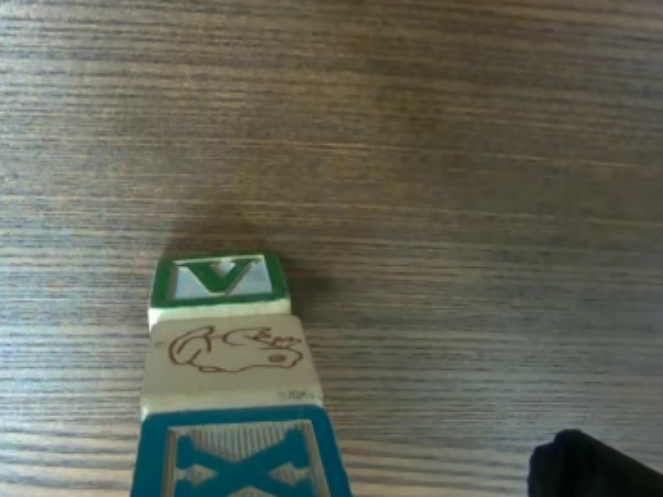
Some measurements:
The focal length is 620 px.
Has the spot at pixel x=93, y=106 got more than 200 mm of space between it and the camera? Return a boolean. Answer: False
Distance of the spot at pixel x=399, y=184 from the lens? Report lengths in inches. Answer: 6.2
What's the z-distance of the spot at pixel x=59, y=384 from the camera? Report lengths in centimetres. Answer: 15.8
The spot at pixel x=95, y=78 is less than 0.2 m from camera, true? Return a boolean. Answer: True
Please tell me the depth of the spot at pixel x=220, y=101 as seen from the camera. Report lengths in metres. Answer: 0.141
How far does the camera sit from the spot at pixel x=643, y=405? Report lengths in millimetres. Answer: 196
